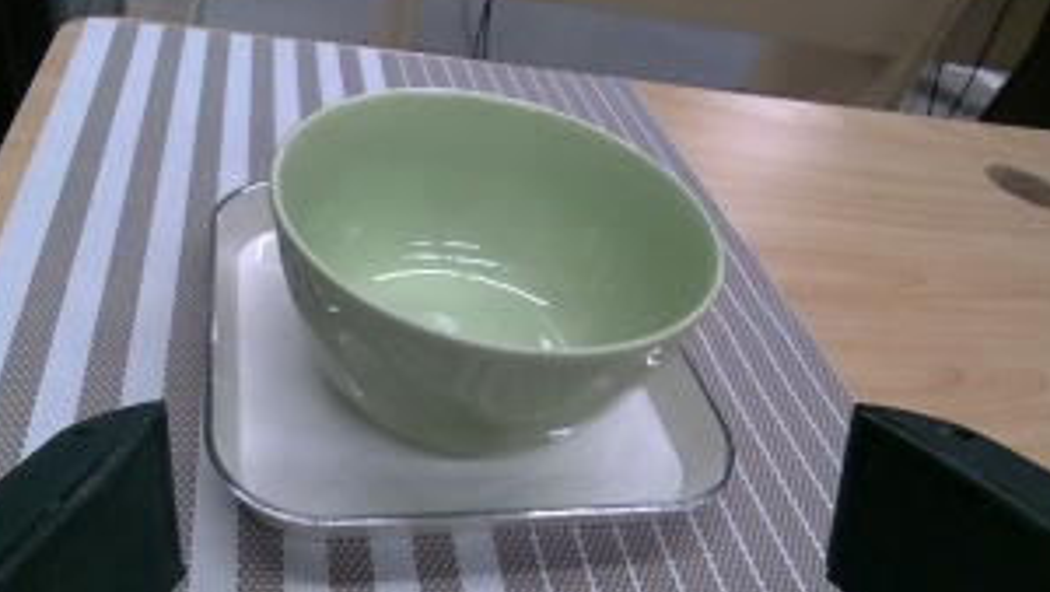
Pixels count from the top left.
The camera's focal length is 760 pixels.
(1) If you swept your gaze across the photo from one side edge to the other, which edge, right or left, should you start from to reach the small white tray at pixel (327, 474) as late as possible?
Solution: Right
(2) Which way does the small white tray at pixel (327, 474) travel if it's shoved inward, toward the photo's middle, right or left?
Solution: Right
